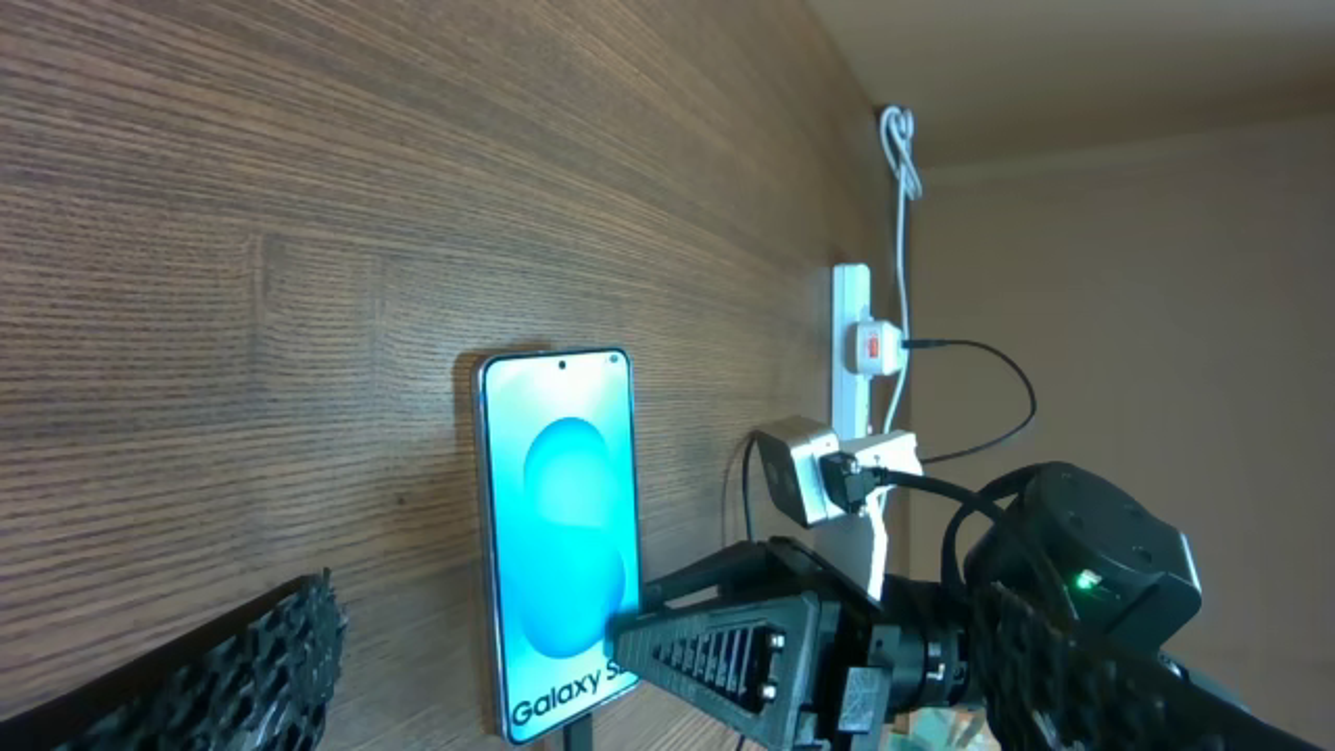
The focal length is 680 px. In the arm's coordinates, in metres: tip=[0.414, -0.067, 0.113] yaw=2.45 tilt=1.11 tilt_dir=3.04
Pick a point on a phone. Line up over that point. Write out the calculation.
Phone: at (553, 405)
Going straight down, the gripper lands at: (203, 530)
Offset right in the picture: about 0.122 m
Offset up in the picture: about 0.033 m
Picture right, in the arm's axes = (cos(yaw), sin(yaw)) = (cos(2.45), sin(2.45)) = (-0.770, 0.638)
Picture up, in the arm's axes = (-sin(yaw), cos(yaw)) = (-0.638, -0.770)
Move = offset right * picture right + offset up * picture up = 0.122 * (-0.770, 0.638) + 0.033 * (-0.638, -0.770) = (-0.115, 0.052) m
New position = tip + move = (0.414, -0.067) + (-0.115, 0.052) = (0.299, -0.015) m
Length of the move = sqrt((-0.115)^2 + 0.052^2) = 0.126 m
Lined up already (within 0.02 m)? 0.126 >= 0.02, so no
